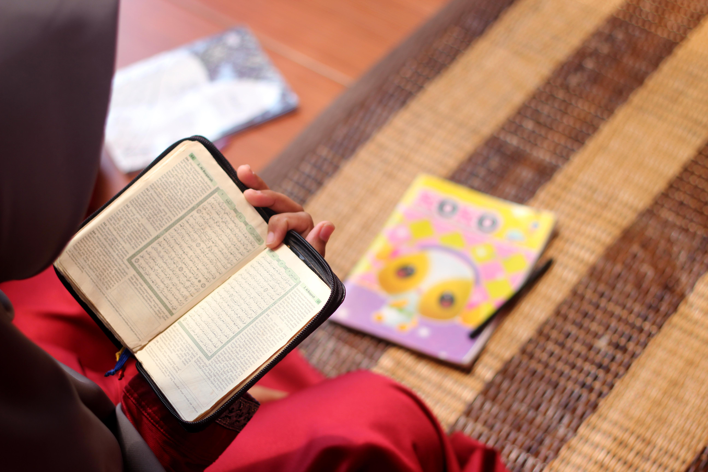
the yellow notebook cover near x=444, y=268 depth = 30.7 in.
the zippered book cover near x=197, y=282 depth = 19.6 in.
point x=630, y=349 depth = 28.0 in.
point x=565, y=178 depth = 32.3 in.
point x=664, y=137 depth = 32.7 in.
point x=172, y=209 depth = 19.6 in.
